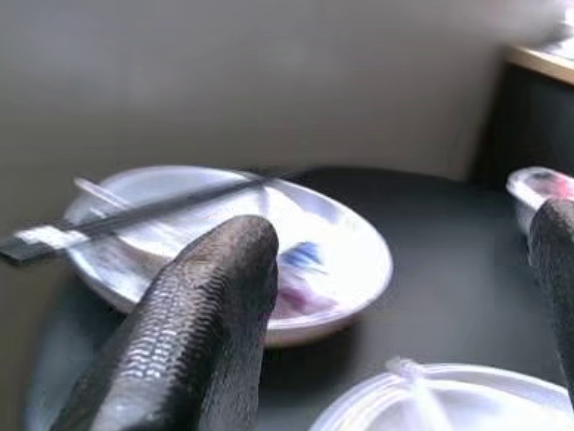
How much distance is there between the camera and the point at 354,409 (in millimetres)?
292

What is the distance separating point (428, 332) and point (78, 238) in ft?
0.76

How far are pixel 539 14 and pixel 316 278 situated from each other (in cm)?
57.9

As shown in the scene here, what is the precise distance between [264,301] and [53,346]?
0.27 meters

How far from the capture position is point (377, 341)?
38.9cm

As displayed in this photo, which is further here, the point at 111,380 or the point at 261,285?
the point at 261,285

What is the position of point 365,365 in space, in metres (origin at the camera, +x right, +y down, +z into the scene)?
(0.047, 0.089, 0.360)

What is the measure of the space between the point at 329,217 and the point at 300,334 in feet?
0.44

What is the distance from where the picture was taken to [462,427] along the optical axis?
28.4cm

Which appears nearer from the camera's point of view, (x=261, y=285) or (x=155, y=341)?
(x=155, y=341)

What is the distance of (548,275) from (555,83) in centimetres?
81.9

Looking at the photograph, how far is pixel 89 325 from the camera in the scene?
346mm

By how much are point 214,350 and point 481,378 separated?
29.5 centimetres

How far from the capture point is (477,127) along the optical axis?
2.596ft

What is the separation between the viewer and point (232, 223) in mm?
96

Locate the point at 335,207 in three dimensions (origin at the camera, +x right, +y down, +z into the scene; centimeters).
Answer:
(3.9, -0.7, 46.7)

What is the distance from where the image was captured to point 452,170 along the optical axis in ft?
2.65

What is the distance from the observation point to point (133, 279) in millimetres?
355

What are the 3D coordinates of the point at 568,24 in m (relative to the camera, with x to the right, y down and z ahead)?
(0.411, -0.279, 0.824)

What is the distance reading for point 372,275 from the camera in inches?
16.62
